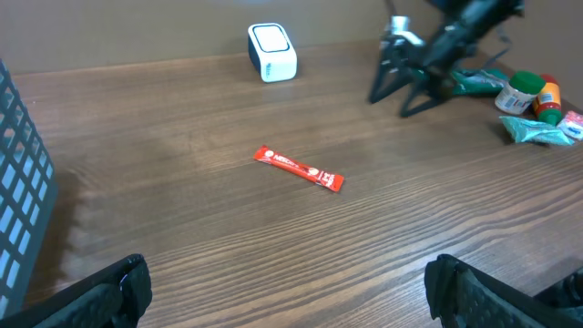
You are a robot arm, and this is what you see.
Depth of the surface at x=501, y=175 from the viewer in centimetres? Tell me briefly. Answer: 55cm from the camera.
distance camera the surface at x=205, y=163
I need it in centimetres. Answer in a sentence. Answer: I'd say 49cm.
Of the surface at x=474, y=159 and the surface at x=36, y=222, which sits deeper in the scene? Answer in a sentence. Answer: The surface at x=474, y=159 is further away.
Is it the case that the surface at x=544, y=183 lies farther from the camera than the surface at x=142, y=288? Answer: yes
How far is the surface at x=544, y=183 to the surface at x=142, y=288 in centimetres? Tell me briefly. Answer: 69cm or so.
Give me the direct distance from the surface at x=36, y=222 to the surface at x=461, y=255. I need it in centimetres. Tell me briefly. Answer: 56cm
